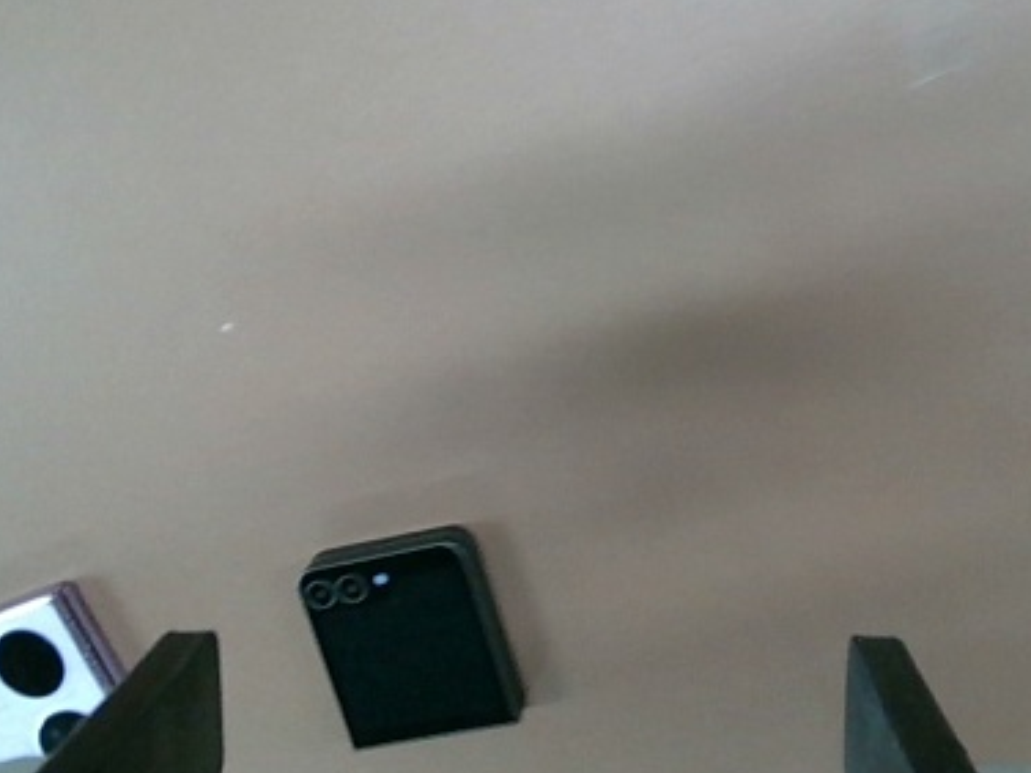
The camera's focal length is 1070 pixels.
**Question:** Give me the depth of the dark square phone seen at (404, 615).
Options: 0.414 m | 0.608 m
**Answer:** 0.414 m

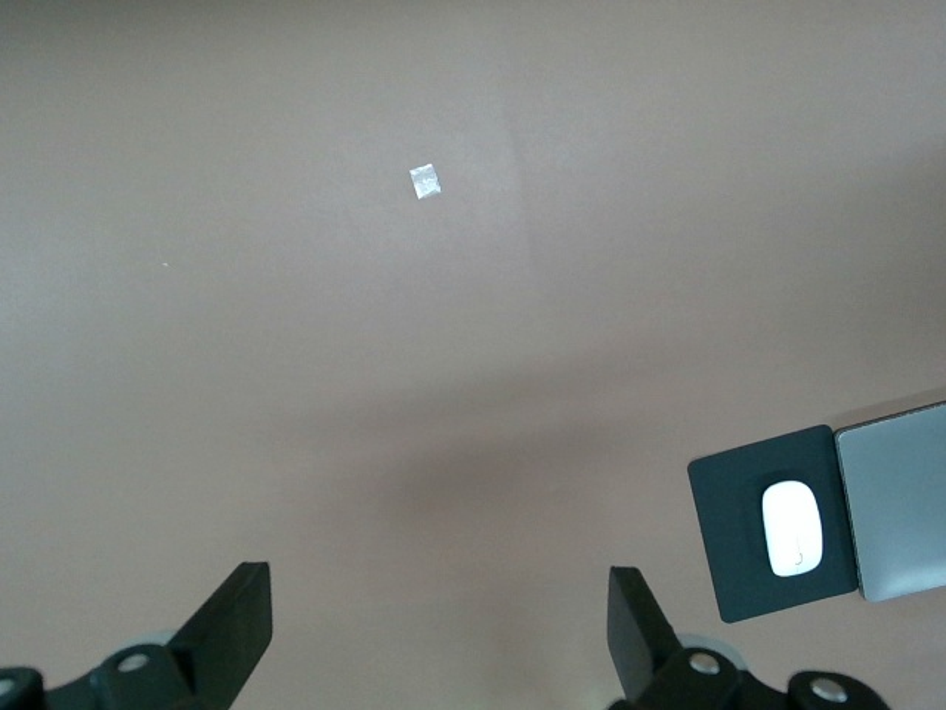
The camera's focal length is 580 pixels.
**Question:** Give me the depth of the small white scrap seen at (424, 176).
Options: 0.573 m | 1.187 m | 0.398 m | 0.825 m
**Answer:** 0.573 m

